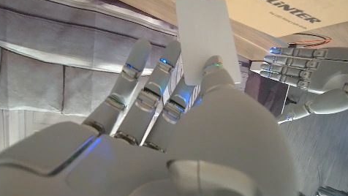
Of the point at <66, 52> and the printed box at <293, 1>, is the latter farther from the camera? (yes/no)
no
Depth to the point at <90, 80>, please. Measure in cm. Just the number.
54.5
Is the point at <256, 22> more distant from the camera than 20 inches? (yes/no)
no
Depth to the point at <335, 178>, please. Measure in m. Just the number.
1.421
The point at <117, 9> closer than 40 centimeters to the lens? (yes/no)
no
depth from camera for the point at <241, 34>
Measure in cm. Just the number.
54.8
